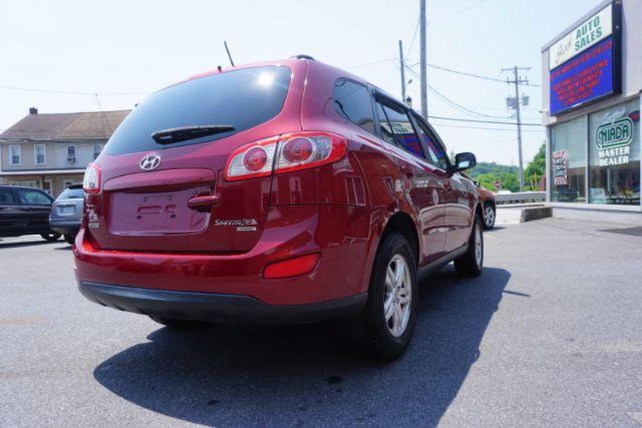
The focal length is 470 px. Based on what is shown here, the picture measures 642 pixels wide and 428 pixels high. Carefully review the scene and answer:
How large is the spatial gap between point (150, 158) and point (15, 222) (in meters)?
11.6

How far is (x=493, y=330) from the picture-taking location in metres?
3.48

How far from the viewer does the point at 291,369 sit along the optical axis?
9.11ft

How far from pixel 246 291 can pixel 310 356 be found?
1.01 metres

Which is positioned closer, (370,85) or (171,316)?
(171,316)

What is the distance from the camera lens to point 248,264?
2.16m

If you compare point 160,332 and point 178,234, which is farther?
point 160,332

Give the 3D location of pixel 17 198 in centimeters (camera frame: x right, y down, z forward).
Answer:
(-783, -39, 1211)

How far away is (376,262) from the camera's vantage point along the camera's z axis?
2619mm

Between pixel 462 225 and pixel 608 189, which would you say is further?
pixel 608 189

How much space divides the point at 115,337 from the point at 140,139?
1.67 meters

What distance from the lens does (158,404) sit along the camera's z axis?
7.73 feet

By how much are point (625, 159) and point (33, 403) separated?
13.3 meters

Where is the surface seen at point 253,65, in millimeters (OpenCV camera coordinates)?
(-403, -896, 2828)

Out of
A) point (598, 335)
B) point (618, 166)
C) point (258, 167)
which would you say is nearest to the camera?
point (258, 167)

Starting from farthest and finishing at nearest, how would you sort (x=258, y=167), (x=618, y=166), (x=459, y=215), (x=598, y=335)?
(x=618, y=166), (x=459, y=215), (x=598, y=335), (x=258, y=167)

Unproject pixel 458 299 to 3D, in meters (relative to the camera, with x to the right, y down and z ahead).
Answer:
(1.31, 0.82, 4.48)

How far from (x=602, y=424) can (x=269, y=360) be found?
178cm

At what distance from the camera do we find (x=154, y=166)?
8.08 feet

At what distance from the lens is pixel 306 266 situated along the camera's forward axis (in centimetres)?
219

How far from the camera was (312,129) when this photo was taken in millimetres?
2336

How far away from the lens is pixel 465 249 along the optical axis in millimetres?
4930

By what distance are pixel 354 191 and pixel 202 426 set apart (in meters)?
1.32
